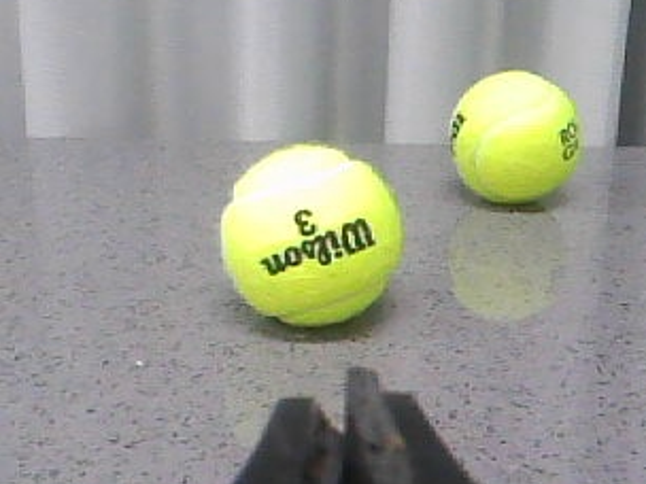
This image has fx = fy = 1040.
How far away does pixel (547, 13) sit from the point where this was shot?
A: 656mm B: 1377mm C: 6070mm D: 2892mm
A
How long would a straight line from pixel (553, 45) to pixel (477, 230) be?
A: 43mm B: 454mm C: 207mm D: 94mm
C
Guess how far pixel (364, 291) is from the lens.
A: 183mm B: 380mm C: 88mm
B
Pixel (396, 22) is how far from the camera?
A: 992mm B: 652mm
B
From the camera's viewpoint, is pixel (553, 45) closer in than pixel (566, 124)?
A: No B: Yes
A
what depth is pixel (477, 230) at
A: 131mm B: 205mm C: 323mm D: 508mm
D
